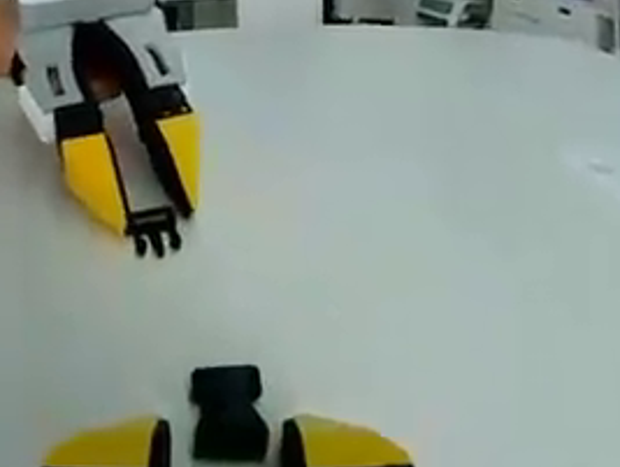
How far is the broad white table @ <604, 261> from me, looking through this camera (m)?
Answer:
0.213
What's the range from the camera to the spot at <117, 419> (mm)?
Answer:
129
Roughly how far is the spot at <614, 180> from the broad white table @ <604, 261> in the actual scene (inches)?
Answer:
4.4
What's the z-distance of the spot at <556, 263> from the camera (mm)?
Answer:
210
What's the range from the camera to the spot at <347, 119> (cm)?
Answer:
33.8
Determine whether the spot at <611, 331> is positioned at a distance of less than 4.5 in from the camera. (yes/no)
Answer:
No.
